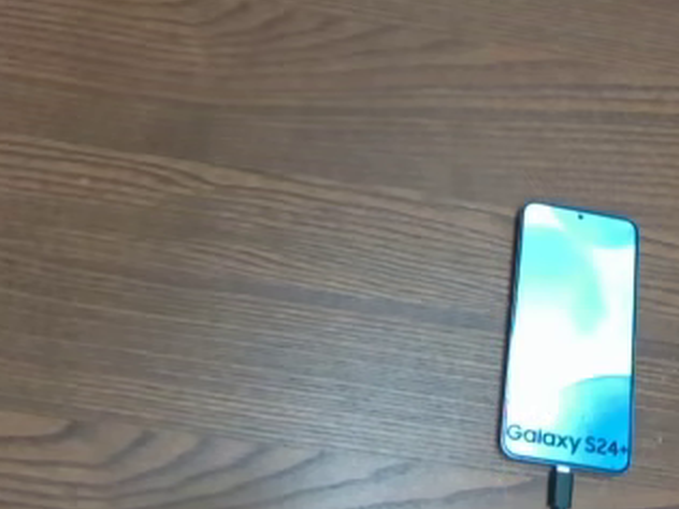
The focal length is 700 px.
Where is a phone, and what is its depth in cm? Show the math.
Location: (570, 351)
Endpoints: (563, 465), (586, 211)
Size in the image = √((586 − 563)² + (465 − 211)²) = 255 px
Actual size ≈ 15.7 cm
Distance = focal length × actual size ÷ size in the image = 700 × 15.7 ÷ 255 = 43.1 cm
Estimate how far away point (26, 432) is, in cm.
36.7
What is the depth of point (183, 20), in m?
0.449
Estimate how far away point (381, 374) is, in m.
0.398
